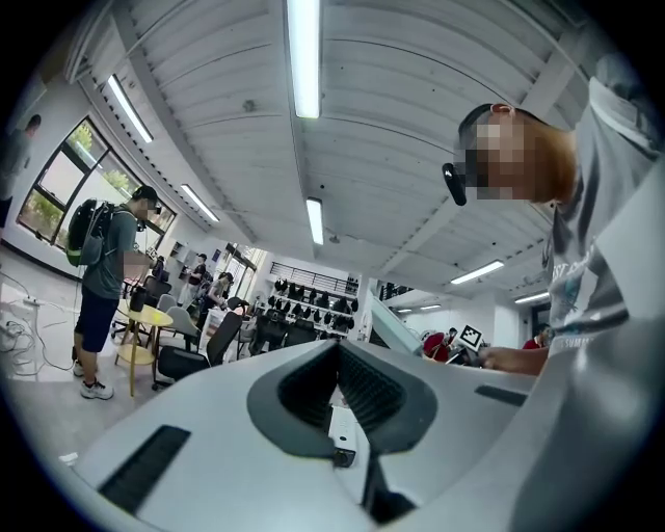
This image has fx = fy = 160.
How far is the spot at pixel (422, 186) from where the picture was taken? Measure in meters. Approximately 1.651 m
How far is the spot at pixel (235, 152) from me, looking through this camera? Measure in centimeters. Approximately 169.1 cm
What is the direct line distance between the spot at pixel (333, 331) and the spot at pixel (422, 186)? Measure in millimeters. Approximately 3041 mm
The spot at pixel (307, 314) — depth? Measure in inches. Approximately 129.4 in
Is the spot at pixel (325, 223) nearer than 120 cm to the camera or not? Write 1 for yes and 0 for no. 0
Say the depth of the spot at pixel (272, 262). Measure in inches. Approximately 240.4 in
